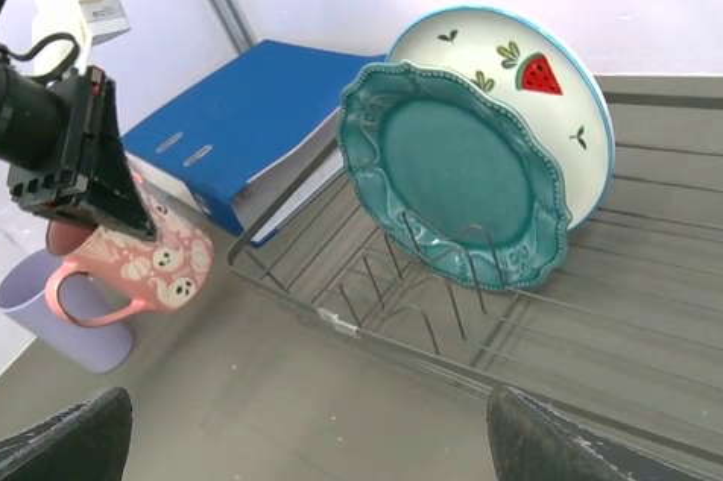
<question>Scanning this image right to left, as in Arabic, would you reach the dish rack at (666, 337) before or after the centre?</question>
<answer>before</answer>
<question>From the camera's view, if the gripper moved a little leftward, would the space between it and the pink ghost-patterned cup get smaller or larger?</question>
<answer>smaller</answer>
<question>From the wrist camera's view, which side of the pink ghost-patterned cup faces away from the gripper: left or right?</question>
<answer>left</answer>
